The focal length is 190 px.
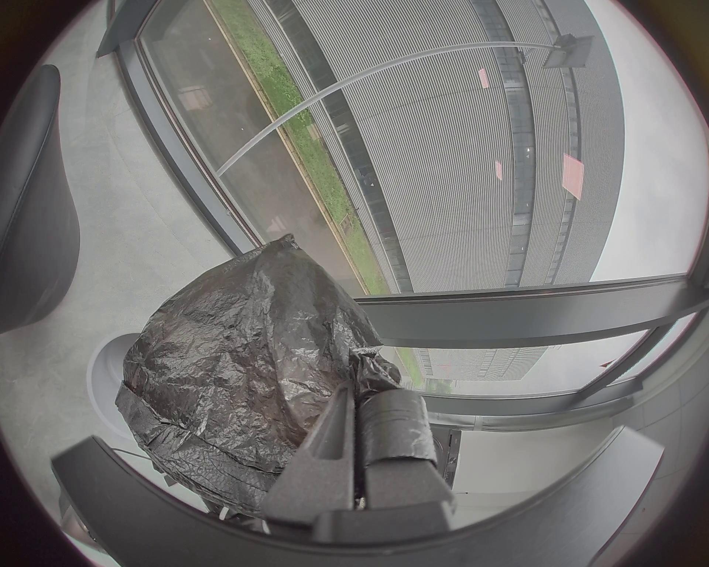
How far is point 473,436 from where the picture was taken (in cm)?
140.6

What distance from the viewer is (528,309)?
1.506 feet

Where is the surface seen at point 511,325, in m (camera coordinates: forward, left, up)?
(0.455, -0.457, -0.120)

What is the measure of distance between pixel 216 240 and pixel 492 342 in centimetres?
93.2

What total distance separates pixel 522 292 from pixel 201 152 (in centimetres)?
114.2

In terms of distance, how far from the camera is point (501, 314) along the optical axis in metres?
0.492

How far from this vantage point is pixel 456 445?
1296mm

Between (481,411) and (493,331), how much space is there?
1576 millimetres

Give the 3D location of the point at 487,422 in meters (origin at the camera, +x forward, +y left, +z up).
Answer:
(1.432, -1.349, -1.392)

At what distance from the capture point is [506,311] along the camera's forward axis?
49.0cm

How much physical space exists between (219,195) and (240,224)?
127 mm

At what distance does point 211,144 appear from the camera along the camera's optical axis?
16.64 inches

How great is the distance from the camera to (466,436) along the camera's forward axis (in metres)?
1.412

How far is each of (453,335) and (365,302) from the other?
33.7 centimetres

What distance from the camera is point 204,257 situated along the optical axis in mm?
532

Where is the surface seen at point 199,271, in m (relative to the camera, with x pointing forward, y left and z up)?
(0.517, 0.501, 0.043)

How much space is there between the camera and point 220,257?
0.581 meters
